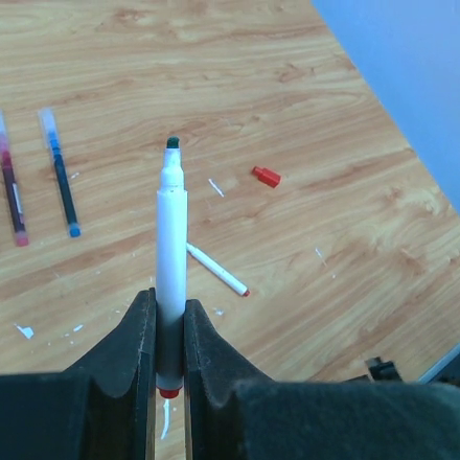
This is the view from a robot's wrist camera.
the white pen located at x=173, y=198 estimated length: 7.9 centimetres
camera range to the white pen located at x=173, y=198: 11.7 centimetres
